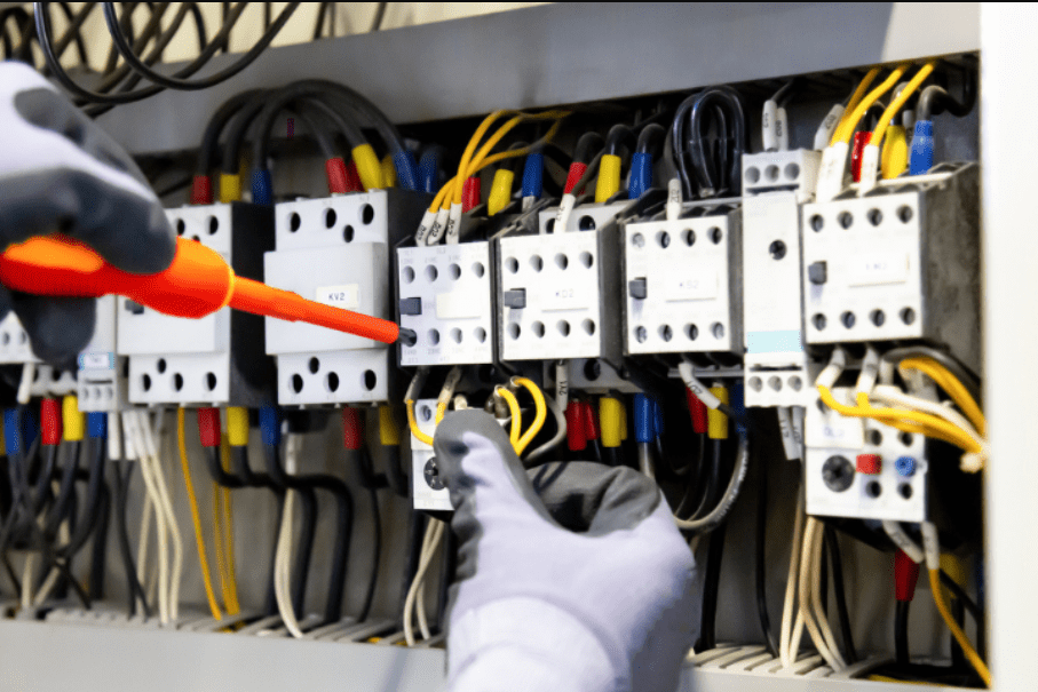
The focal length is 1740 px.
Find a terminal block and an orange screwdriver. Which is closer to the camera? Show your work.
Terminal block: at (774, 277), depth ~ 71.0 cm
Orange screwdriver: at (171, 287), depth ~ 62.3 cm
Comparison: 62.3 < 71.0
Closer to the camera: orange screwdriver
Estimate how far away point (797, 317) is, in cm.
70.4
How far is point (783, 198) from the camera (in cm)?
71.1
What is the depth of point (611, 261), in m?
0.752
